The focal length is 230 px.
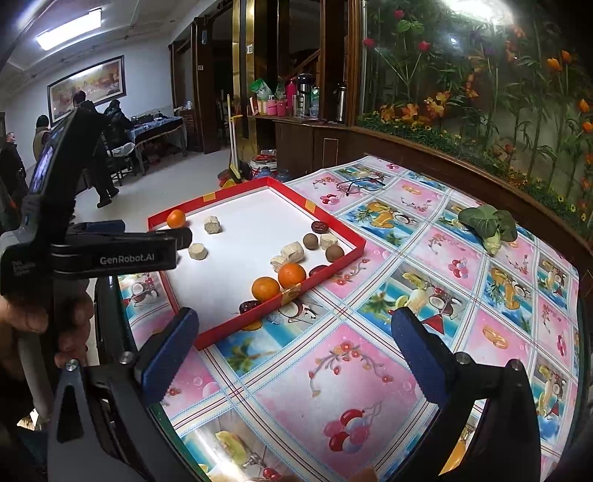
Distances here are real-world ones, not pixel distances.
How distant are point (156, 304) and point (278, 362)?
6.88 inches

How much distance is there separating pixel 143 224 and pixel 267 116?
1497mm

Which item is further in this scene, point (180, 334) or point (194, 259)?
point (194, 259)

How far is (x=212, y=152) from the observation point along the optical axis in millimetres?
3461

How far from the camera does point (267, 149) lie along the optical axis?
6.759ft

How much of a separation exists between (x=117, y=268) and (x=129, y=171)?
4.061 m

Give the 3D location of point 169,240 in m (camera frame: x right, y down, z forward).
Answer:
(-0.080, -0.003, 0.132)

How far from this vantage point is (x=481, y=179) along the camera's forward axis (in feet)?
2.808

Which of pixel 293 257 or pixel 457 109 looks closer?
pixel 293 257

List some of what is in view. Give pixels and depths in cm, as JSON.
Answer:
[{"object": "flowered table", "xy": [370, 370], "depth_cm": 19.5}]

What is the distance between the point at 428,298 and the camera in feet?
0.867

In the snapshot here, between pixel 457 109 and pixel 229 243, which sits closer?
pixel 229 243

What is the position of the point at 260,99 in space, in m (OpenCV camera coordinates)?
(-0.295, -1.276, 1.698)

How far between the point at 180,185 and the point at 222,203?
2428 mm

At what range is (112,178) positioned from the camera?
2730mm

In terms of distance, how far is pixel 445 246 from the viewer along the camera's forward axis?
35.0 centimetres

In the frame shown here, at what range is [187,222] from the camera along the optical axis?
0.376 m

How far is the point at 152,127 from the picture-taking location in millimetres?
2680
